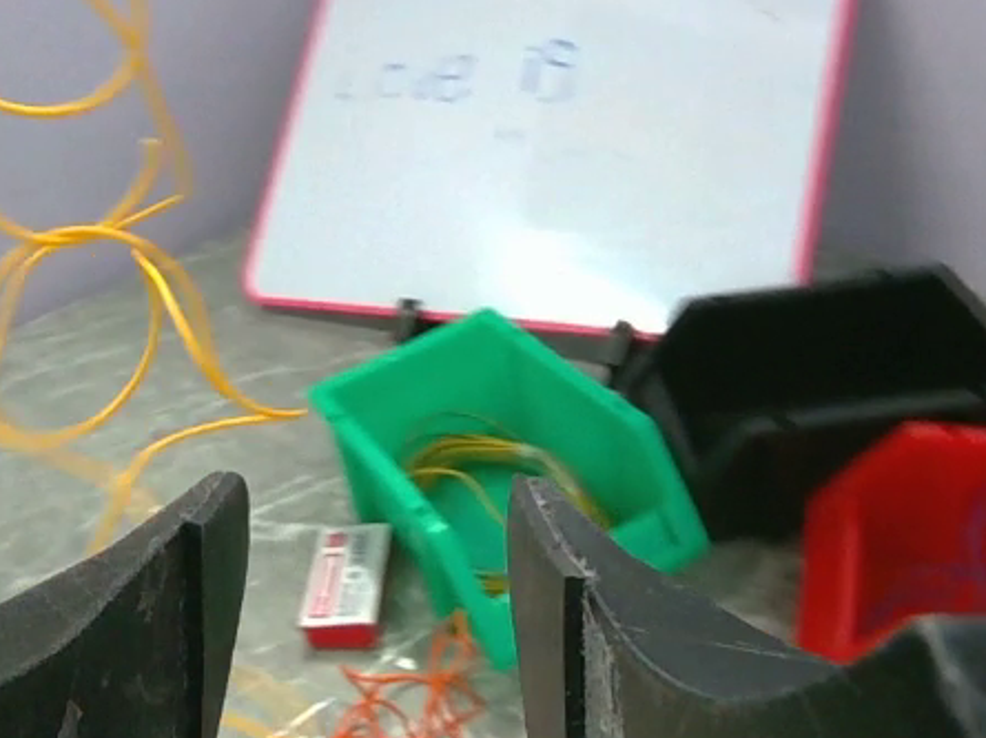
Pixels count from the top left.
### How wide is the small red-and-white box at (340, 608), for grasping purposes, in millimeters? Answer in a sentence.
In reality, the small red-and-white box at (340, 608) is 39 mm wide.

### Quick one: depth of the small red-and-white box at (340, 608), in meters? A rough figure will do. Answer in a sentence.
From where the picture was taken, the small red-and-white box at (340, 608) is about 0.47 m away.

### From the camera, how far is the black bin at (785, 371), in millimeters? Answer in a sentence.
The black bin at (785, 371) has a depth from the camera of 549 mm.

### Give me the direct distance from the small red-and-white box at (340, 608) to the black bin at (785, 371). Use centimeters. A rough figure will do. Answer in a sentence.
The Euclidean distance from the small red-and-white box at (340, 608) to the black bin at (785, 371) measures 29 cm.

